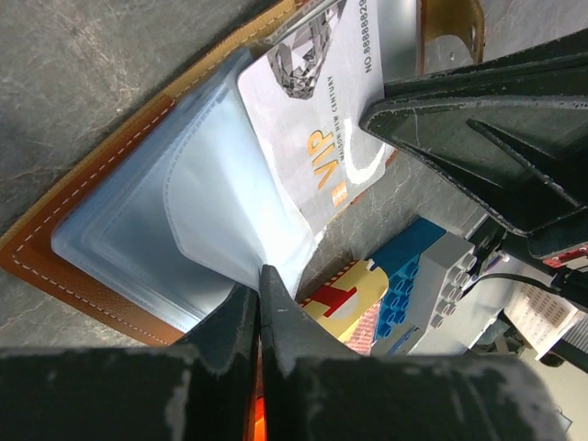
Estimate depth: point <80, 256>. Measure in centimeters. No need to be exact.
10

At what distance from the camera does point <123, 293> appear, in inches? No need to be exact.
4

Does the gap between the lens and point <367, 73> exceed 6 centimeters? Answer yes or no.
yes

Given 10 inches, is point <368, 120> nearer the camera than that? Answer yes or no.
yes

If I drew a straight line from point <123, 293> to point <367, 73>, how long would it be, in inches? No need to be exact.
4

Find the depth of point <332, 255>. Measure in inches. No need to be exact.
8

